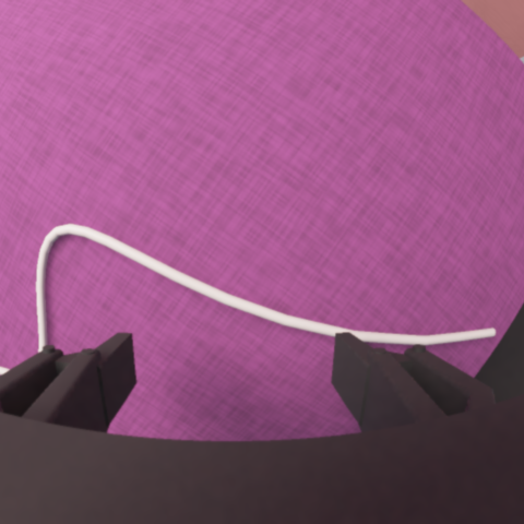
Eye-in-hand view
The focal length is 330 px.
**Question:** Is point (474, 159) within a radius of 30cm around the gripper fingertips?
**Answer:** Yes.

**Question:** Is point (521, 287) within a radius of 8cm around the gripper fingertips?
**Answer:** No.

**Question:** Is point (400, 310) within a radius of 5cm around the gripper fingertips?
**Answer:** No.

